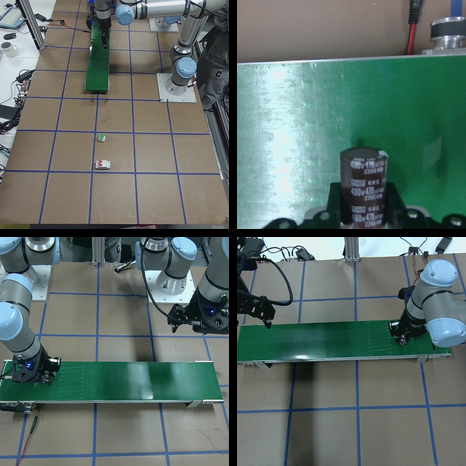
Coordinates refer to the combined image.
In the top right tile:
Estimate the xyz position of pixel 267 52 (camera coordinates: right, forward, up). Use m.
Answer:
(-0.086, 0.223, 0.063)

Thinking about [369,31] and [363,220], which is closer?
[363,220]

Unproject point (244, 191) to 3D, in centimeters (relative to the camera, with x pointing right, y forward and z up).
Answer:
(-8.7, 17.6, -6.2)

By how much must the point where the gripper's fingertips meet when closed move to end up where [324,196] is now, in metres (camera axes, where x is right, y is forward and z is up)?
(-0.029, 0.008, -0.003)

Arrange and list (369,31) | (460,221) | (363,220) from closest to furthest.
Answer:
(460,221), (363,220), (369,31)

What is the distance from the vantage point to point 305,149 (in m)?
0.17

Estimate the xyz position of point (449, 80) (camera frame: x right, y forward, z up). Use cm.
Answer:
(6.3, 14.5, 2.2)

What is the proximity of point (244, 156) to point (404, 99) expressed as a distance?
130 mm

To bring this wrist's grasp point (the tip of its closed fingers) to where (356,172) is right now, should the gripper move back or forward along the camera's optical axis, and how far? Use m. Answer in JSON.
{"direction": "back", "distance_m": 0.027}

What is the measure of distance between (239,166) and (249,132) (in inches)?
1.17

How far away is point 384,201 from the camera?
14.0 cm

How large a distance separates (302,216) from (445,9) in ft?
0.70

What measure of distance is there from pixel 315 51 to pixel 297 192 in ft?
0.43

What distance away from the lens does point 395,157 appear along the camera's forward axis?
0.16 m

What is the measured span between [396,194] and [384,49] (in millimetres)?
132

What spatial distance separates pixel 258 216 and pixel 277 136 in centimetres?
7.0

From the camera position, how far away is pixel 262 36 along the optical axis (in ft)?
0.73

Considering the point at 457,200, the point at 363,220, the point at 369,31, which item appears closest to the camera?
the point at 363,220

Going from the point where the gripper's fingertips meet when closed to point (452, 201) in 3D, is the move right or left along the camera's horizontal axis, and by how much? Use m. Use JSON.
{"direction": "right", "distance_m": 0.064}

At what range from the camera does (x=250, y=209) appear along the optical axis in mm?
178

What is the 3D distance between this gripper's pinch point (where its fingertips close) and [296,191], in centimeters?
5.2

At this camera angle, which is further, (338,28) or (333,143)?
(338,28)

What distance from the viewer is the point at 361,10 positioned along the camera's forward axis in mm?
206

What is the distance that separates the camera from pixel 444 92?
5.75 inches

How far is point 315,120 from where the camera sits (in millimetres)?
161

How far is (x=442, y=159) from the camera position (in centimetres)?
15.4

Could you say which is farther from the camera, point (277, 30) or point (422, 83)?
point (277, 30)
